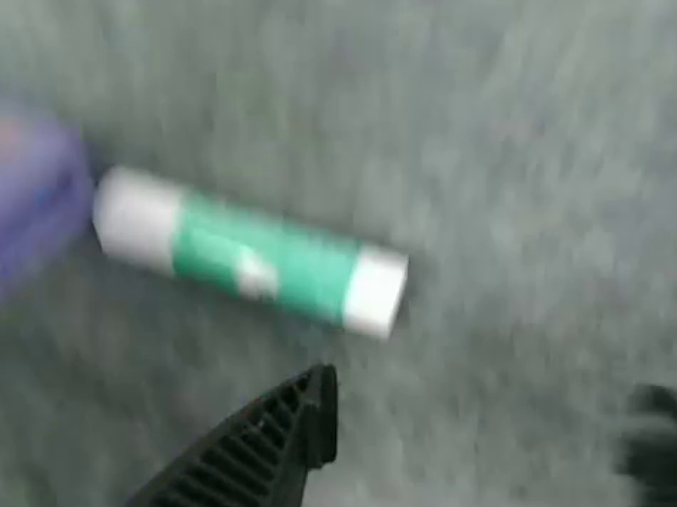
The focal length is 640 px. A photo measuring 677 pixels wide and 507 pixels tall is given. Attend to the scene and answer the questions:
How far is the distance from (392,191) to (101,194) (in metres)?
0.081

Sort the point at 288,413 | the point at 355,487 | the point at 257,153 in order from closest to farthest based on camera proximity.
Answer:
the point at 288,413 → the point at 355,487 → the point at 257,153

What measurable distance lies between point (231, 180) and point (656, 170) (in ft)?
0.405

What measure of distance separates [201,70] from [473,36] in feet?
0.271

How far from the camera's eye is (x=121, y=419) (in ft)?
0.591

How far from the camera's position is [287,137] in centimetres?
19.3

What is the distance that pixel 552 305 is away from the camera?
17.6 cm

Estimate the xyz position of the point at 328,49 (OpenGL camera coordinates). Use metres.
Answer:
(-0.003, 0.062, -0.198)

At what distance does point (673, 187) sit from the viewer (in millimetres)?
179

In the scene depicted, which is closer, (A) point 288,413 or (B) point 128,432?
(A) point 288,413

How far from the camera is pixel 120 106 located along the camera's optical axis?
199 millimetres

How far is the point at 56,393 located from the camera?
183 mm

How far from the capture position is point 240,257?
16.8cm

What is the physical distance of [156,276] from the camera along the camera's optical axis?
187 mm

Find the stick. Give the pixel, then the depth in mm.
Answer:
(251,252), 168 mm

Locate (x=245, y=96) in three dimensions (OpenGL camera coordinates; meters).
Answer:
(-0.027, 0.047, -0.197)

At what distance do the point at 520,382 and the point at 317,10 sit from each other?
126 mm

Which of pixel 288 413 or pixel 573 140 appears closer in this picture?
pixel 288 413
